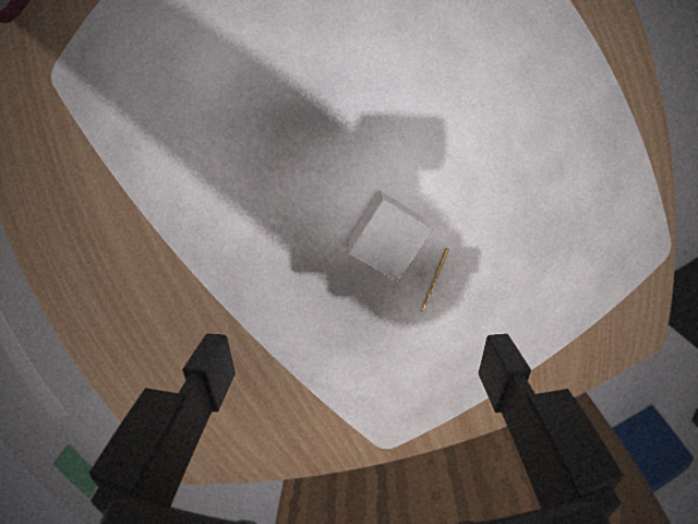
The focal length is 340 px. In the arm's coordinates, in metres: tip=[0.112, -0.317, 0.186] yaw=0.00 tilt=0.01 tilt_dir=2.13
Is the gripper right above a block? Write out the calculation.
Block: pixel (388, 236)
Spot straight below the gripper: (357, 244)
Error right in the image ≈ 0.018 m
Error up in the image ≈ 0.015 m
Image right, in the arm's axes = (cos(yaw), sin(yaw)) = (cos(0.00), sin(0.00)) = (1.000, 0.000)
Image up, in the arm's axes = (-sin(yaw), cos(yaw)) = (0.000, 1.000)
Move = error right × image right + error up × image up = 0.018 × (1.000, 0.000) + 0.015 × (0.000, 1.000) = (0.018, 0.015) m
New position = tip + move = (0.112, -0.317) + (0.018, 0.015) = (0.130, -0.302) m
Length of the move = √(0.018² + 0.015²) = 0.023 m
Lined up (within 0.02 m)? 0.023 ≥ 0.02, so no
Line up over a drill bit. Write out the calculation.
Drill bit: pixel (435, 276)
Spot straight below the gripper: (357, 244)
Error right in the image ≈ 0.055 m
Error up in the image ≈ -0.022 m
Image right, in the arm's axes = (cos(yaw), sin(yaw)) = (cos(0.00), sin(0.00)) = (1.000, 0.000)
Image up, in the arm's axes = (-sin(yaw), cos(yaw)) = (0.000, 1.000)
Move = error right × image right + error up × image up = 0.055 × (1.000, 0.000) + (-0.022) × (0.000, 1.000) = (0.055, -0.022) m
New position = tip + move = (0.112, -0.317) + (0.055, -0.022) = (0.167, -0.339) m
Length of the move = √(0.055² + (-0.022)²) = 0.059 m
Lined up to begin with (within 0.02 m)? 0.059 ≥ 0.02, so no
